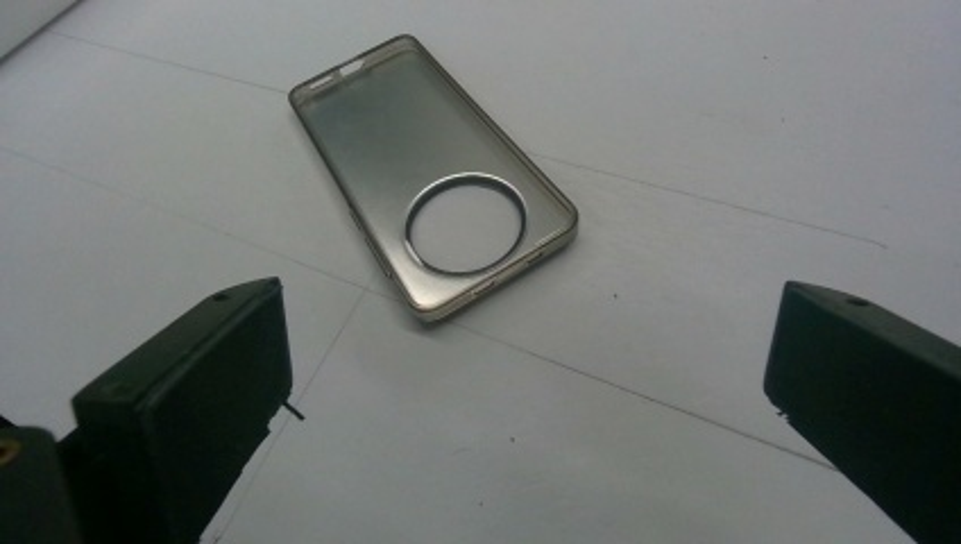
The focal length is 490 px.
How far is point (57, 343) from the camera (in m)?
0.22
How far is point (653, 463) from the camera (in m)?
0.17
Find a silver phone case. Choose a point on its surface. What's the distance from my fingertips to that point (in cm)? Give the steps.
Where the fingertips would meet: pixel (518, 300), depth ~ 11.2 cm
Silver phone case: pixel (409, 141), depth ~ 25.4 cm
Ahead = object depth - fingertip depth = 25.4 - 11.2 = 14.2 cm
Right of the fingertips ~ -4.5 cm
Down from the fingertips ~ -7.3 cm
Total distance = sqrt(ahead**2 + right**2 + down**2) = sqrt(14.2**2 + (-4.5)**2 + (-7.3)**2) = 16.6 cm
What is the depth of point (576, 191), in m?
0.23
